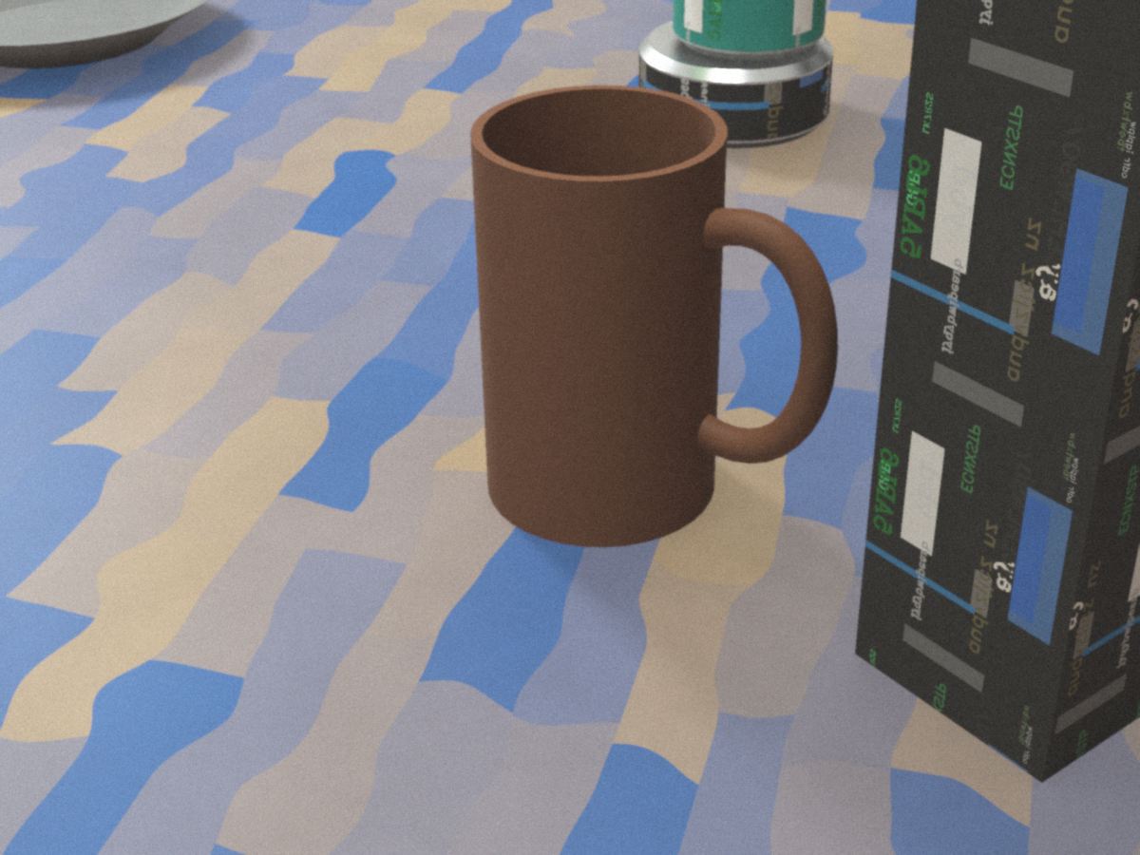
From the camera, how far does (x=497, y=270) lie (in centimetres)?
44.2

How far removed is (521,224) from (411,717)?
0.127m

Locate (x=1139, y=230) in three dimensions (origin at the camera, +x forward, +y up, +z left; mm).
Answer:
(315, 37, -107)

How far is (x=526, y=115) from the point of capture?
466 mm

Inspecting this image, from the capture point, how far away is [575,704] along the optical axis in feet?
1.364

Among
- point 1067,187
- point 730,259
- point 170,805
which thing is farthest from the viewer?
point 730,259

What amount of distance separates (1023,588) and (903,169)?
0.316 feet

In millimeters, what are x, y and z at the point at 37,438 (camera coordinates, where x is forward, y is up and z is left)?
(527, -3, 167)

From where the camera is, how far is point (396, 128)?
746mm

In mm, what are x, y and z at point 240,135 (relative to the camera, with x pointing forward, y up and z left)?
(742, 129, 146)

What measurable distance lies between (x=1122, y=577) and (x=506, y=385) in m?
0.171

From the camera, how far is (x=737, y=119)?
2.325 ft

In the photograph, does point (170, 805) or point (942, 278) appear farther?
point (170, 805)

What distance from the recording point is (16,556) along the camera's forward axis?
0.473 m

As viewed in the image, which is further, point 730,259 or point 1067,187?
point 730,259

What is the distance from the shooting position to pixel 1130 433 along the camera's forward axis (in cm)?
34.6

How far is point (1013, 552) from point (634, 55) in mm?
503

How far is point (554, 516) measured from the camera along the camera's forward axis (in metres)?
0.470

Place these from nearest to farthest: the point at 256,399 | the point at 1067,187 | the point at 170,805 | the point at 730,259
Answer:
1. the point at 1067,187
2. the point at 170,805
3. the point at 256,399
4. the point at 730,259

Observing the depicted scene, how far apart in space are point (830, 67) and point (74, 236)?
1.067ft

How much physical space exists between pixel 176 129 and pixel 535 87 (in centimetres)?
16.6

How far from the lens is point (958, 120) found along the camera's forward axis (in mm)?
342
